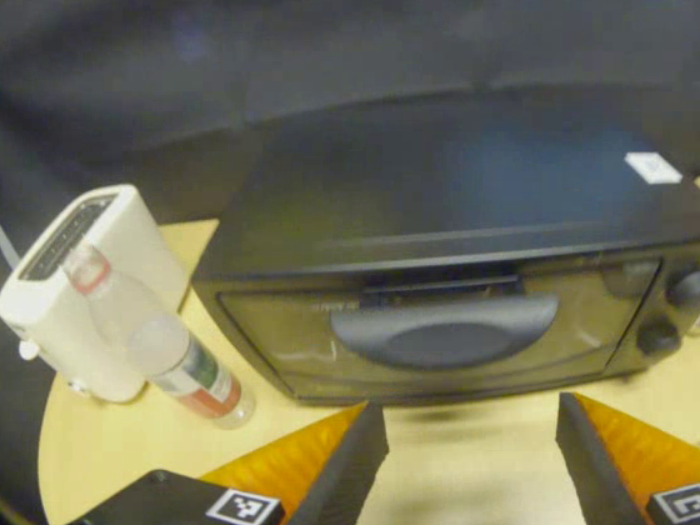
larger camera distance the black electric oven at pixel x=463, y=273 or the surface at x=519, y=135: The surface at x=519, y=135
camera-to-surface at x=659, y=388 distance: 10 inches
the surface at x=681, y=255 camera distance: 6 inches
